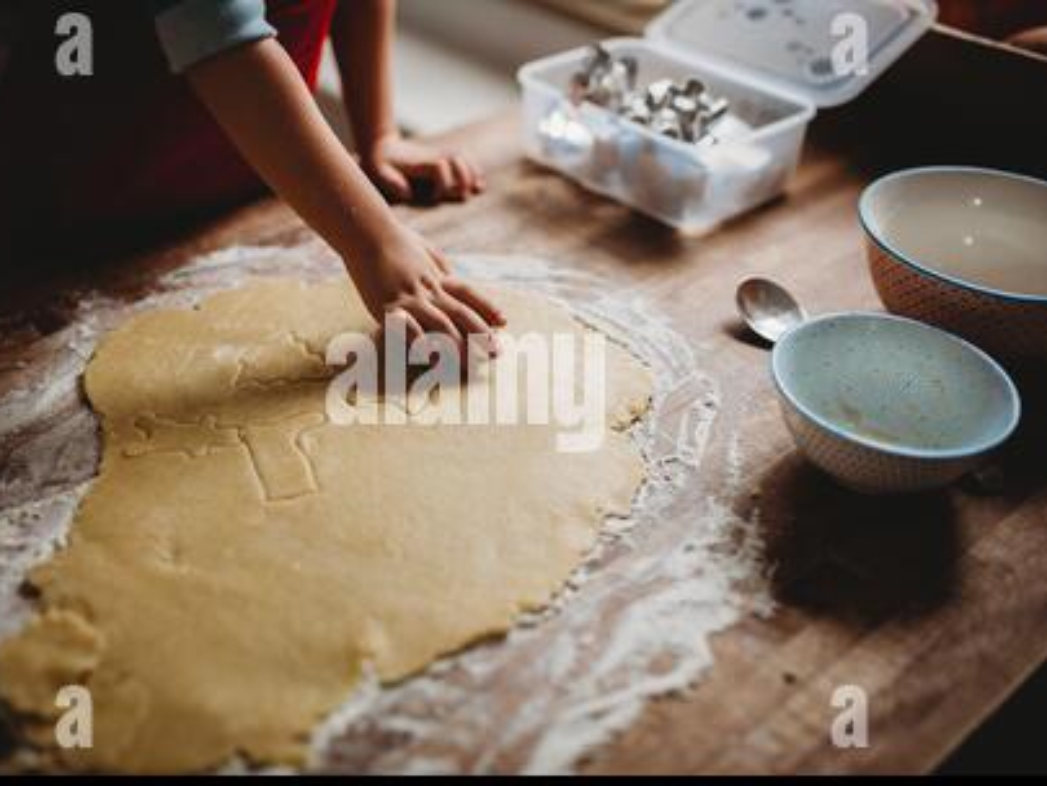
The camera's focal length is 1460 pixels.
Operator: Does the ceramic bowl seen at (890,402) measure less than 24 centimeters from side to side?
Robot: Yes
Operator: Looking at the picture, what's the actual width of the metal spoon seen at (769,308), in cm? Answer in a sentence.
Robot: The real width of the metal spoon seen at (769,308) is roughly 3.2 centimeters.
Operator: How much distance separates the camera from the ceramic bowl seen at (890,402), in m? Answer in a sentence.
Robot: The ceramic bowl seen at (890,402) is at a depth of 0.784 meters.
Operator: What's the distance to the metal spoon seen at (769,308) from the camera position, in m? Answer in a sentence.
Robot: The z-distance from the camera to the metal spoon seen at (769,308) is 0.882 meters.
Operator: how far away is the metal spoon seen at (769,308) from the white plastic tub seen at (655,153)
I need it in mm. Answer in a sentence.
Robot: The segment joining the white plastic tub seen at (655,153) and the metal spoon seen at (769,308) has a length of 148 millimeters.
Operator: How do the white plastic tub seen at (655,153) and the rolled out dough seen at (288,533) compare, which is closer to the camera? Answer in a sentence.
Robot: Weighing the white plastic tub seen at (655,153) against the rolled out dough seen at (288,533) for camera distance, the nearer is the rolled out dough.
